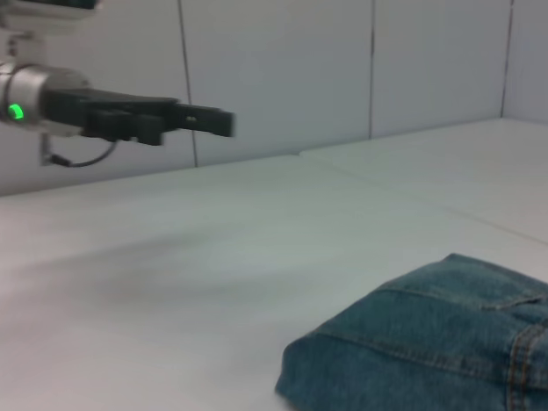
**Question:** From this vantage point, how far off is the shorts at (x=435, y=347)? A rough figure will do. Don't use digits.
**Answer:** thirty-two centimetres

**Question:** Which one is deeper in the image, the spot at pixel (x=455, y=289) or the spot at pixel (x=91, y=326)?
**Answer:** the spot at pixel (x=91, y=326)

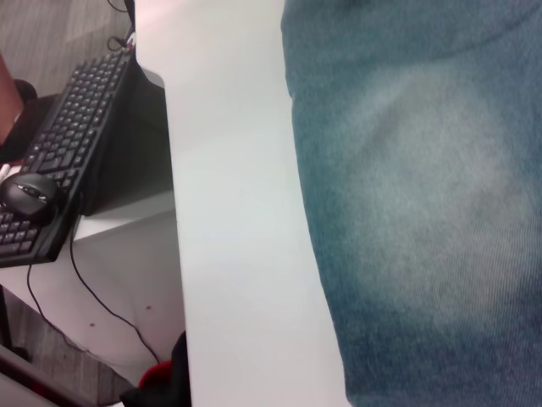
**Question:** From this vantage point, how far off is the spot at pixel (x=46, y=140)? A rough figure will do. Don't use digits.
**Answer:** seventy-three centimetres

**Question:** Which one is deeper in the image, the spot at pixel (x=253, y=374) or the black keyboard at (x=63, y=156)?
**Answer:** the black keyboard at (x=63, y=156)

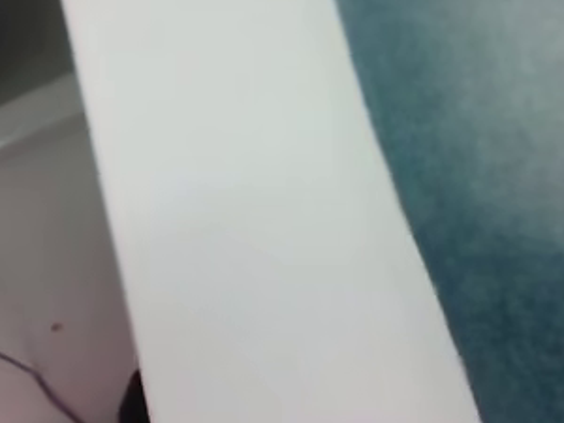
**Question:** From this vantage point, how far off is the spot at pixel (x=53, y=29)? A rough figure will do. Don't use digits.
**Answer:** seventy centimetres

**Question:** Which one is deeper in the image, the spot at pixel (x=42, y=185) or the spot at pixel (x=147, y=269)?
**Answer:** the spot at pixel (x=42, y=185)

